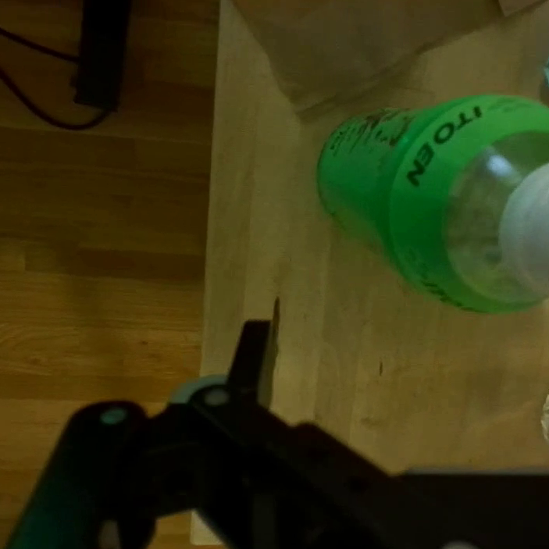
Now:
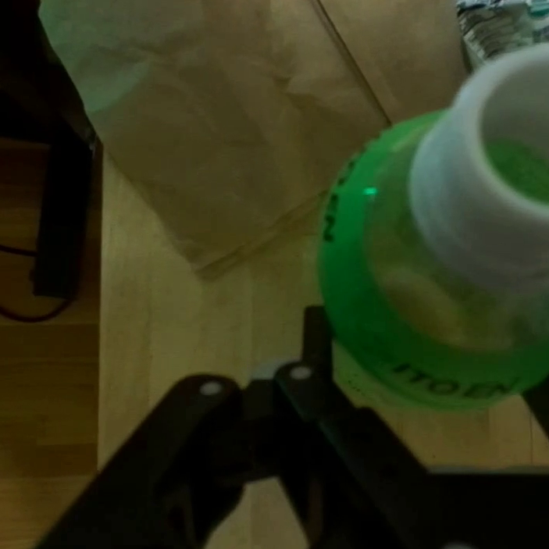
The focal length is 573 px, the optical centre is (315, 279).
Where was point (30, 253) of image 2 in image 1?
[72, 58]
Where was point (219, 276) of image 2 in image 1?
[316, 119]
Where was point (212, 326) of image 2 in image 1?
[306, 163]
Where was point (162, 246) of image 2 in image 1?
[269, 85]
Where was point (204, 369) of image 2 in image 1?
[296, 199]
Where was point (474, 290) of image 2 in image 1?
moved
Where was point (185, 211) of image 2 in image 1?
[293, 54]
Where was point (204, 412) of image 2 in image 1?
on the gripper
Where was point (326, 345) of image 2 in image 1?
on the gripper
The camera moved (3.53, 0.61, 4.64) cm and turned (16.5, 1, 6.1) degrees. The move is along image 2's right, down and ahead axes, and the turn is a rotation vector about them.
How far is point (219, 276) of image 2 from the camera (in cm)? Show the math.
Same point in image 1: (316, 119)
Lens distortion: small
With the camera's turn undone = (316, 119) rotated by (-16.5, -1, -6.1) degrees = (298, 289)
Shift in x = 298 - 219 = 79 px
Pixels from centre = 298 - 315 = -17 px
Depth = (focal length × move right - pixels from centre × move ahead) / shift = (573 × 3.53 - (-17) × 4.64) / 79 = (2022.69 - (-78.88)) / 79 = 2101.57 / 79 = 26.6 cm
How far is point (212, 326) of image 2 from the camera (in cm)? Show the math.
Same point in image 1: (306, 163)
Lens distortion: small
With the camera's turn undone = (306, 163) rotated by (-16.5, -1, -6.1) degrees = (293, 331)
Shift in x = 293 - 212 = 81 px
Pixels from centre = 293 - 315 = -22 px
Depth = (focal length × move right - pixels from centre × move ahead) / shift = (573 × 3.53 - (-22) × 4.64) / 81 = (2022.69 - (-102.08)) / 81 = 2124.77 / 81 = 26.2 cm
